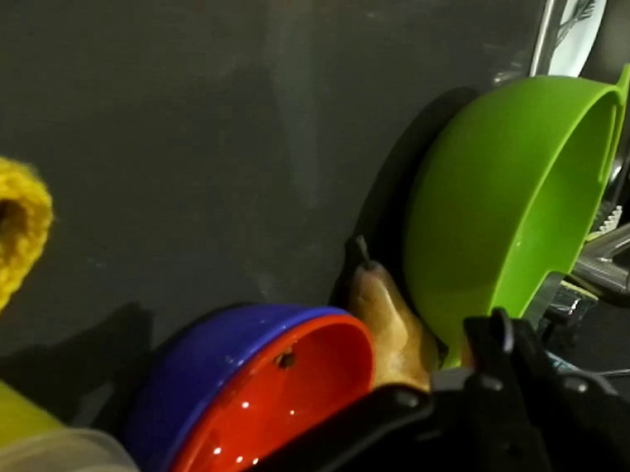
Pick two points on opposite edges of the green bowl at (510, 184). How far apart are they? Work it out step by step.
Physical size ≈ 16.4 cm
Edges: (449, 350), (549, 76)
Size in pixels = √((549 - 449)² + (350 - 76)²) = 292 px
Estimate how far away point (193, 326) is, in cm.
26.6
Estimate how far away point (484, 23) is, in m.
0.369
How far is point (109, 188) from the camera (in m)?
0.201
